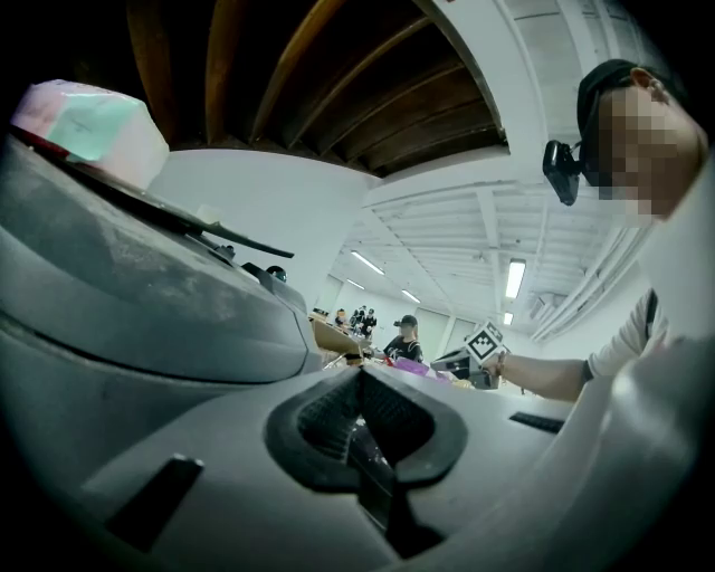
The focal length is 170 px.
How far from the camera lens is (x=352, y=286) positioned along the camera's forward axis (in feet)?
16.913

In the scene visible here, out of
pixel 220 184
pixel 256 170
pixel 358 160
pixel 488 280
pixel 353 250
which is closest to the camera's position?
pixel 220 184

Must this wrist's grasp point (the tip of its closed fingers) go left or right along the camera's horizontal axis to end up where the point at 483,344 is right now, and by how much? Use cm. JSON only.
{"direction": "right", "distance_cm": 26.7}

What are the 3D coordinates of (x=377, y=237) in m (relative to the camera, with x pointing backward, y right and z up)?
(-3.184, 0.374, 0.908)

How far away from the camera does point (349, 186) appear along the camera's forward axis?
4.886 ft

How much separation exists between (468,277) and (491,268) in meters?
0.651

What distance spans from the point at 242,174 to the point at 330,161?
0.711 meters

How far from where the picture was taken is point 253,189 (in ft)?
3.197

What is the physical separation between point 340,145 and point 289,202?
65.3cm

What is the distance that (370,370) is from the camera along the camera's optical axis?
98mm

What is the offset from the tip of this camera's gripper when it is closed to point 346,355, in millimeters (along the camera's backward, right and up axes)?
(-1115, -91, -494)

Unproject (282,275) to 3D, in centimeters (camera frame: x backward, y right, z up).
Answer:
(-29.2, -13.8, 1.6)

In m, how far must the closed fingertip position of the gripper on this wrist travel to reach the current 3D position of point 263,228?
1.296

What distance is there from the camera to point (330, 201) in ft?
4.612

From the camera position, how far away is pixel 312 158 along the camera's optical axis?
1144 mm

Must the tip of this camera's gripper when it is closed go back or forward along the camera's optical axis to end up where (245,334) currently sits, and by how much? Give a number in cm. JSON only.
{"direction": "back", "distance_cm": 2.9}

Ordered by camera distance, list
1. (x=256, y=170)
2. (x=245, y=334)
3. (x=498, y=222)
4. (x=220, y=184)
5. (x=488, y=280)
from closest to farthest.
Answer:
(x=245, y=334) → (x=220, y=184) → (x=256, y=170) → (x=498, y=222) → (x=488, y=280)

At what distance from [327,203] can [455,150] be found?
3.869 feet

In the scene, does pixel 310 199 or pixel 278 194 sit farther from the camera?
pixel 310 199

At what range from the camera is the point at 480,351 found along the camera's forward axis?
0.307 metres

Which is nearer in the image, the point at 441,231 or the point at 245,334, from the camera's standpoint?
the point at 245,334

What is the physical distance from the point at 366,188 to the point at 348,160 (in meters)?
0.411

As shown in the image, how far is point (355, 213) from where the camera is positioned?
1646 millimetres

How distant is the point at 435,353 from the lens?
4359 mm

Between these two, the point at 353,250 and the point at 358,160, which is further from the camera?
the point at 353,250

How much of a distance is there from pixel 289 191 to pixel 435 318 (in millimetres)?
4948

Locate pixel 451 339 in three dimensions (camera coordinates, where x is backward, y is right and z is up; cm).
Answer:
(-433.8, 269.4, -157.7)
